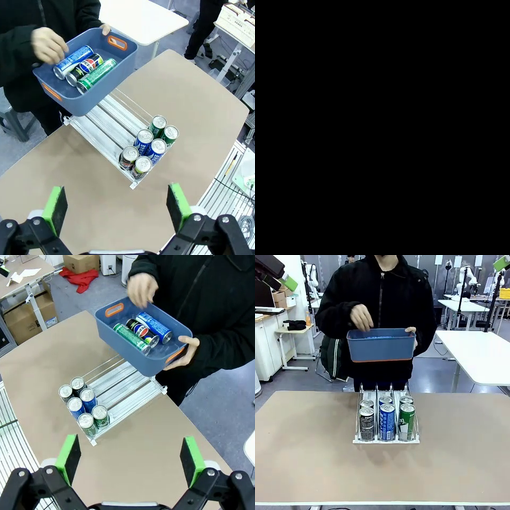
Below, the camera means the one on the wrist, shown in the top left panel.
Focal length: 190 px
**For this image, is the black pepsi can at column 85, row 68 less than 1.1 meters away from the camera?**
Yes.

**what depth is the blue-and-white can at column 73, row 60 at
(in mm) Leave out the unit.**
522

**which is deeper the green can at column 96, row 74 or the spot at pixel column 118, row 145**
spot at pixel column 118, row 145

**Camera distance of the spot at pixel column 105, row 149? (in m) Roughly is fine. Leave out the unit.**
0.71

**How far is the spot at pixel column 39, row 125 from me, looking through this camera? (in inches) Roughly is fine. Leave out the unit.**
66

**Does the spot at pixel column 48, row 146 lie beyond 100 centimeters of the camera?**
No.

